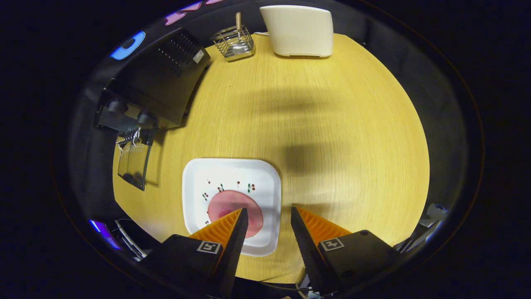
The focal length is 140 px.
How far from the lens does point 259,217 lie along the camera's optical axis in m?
0.163

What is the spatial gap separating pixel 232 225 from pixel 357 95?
255 mm

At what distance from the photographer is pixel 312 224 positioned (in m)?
0.100

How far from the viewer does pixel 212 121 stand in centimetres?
21.6

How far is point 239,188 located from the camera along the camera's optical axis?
0.179 meters

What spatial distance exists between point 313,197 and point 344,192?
40 mm

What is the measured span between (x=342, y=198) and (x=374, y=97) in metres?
0.191

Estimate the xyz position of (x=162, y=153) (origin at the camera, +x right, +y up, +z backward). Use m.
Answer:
(-0.237, 0.002, -0.237)

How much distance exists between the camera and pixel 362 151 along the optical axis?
0.480ft

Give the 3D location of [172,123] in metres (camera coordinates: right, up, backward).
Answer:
(-0.173, 0.064, -0.193)

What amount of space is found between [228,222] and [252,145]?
11.9 cm

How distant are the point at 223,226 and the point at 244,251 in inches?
4.07

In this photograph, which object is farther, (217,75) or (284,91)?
(217,75)

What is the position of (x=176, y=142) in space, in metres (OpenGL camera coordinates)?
(-0.191, 0.029, -0.233)

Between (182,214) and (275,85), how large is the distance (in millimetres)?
316

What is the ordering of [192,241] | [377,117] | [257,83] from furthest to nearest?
[257,83], [377,117], [192,241]

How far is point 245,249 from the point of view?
154mm

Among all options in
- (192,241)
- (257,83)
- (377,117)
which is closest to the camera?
(192,241)

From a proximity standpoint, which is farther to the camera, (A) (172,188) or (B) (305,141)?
(A) (172,188)

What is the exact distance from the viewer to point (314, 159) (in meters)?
0.163

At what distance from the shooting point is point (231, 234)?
8.6cm

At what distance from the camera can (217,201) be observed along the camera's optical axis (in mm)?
183

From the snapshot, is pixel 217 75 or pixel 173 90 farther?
pixel 217 75
